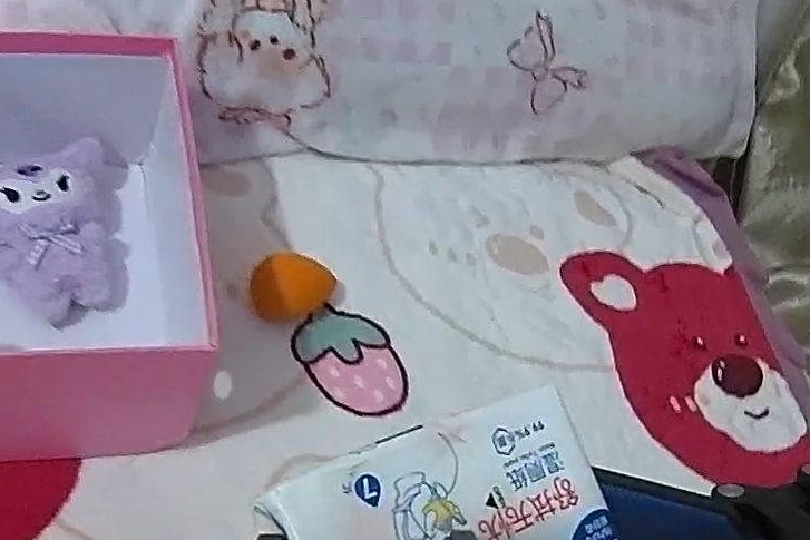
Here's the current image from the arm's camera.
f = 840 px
- Does the purple plush toy at (48,227) have to move left or right to be centred horizontally in the picture?
- right
- Which way must the small orange wedge at (288,285) move to reach the purple plush toy at (48,227), left or right?
- left
- Would you say the small orange wedge at (288,285) is narrower than 0.081 metres?
- yes
